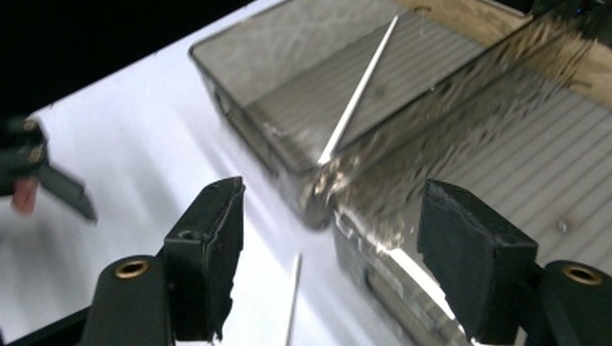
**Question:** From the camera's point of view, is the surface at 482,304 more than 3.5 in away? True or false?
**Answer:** false

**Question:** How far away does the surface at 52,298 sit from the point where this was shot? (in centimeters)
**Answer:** 25.2 cm

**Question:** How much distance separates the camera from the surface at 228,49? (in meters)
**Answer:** 0.288 m

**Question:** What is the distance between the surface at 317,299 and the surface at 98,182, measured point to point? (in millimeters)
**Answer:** 223 mm

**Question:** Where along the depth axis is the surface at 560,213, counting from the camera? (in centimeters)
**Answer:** 23.4 cm

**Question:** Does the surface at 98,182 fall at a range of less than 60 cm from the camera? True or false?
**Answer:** true

